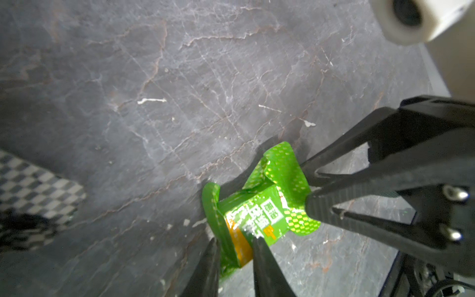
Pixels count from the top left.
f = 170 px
- After rotating the frame by 180°, which direction from the bright green cookie packet @ (263, 210), left or right, would you look to find the black checkered packet @ (40, 198)?
a) left b) right
- b
- Relative to the bright green cookie packet @ (263, 210), does the black checkered packet @ (40, 198) belong to the background or the foreground of the shot?
a) the foreground b) the background
- a
- Starting from the middle of the photo, should the arm slide left or right to avoid the black checkered packet @ (40, 198)?
a) right b) left
- a
